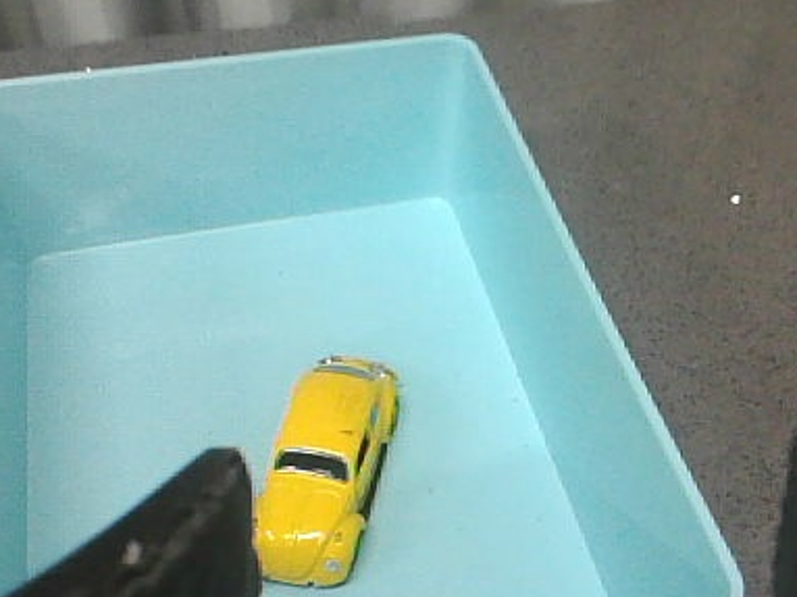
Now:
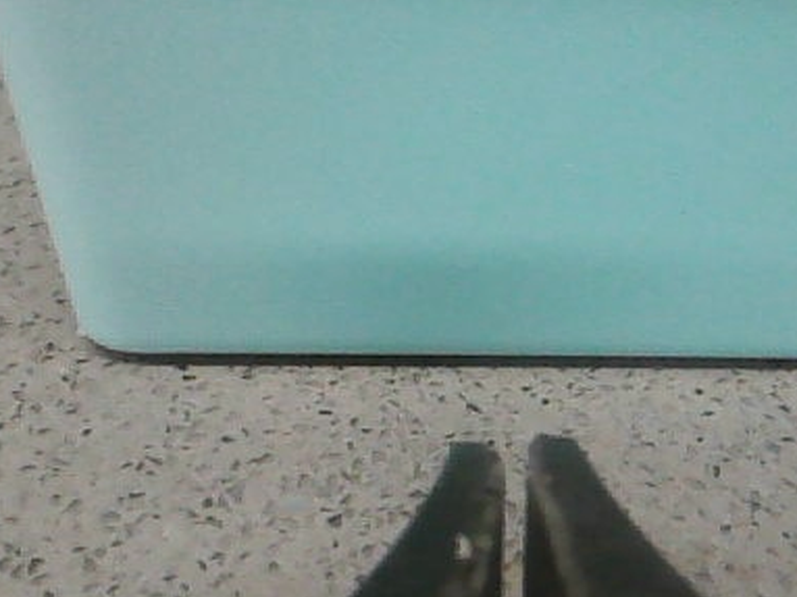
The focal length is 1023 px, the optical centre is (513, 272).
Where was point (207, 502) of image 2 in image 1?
out of view
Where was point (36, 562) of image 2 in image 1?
out of view
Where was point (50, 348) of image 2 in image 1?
out of view
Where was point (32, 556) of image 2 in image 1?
out of view
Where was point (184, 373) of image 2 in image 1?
out of view
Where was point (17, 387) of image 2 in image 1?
out of view
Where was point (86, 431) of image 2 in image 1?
out of view
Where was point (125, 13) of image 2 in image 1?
out of view
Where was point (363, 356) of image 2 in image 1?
out of view
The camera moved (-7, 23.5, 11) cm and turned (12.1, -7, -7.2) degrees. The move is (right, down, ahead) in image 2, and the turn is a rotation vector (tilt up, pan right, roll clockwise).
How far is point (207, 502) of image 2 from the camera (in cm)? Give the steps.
In image 1: out of view, so can't triangulate
Depth by eye ≈ 16.5 cm
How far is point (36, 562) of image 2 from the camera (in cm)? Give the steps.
In image 1: out of view, so can't triangulate
Depth by eye ≈ 15.2 cm
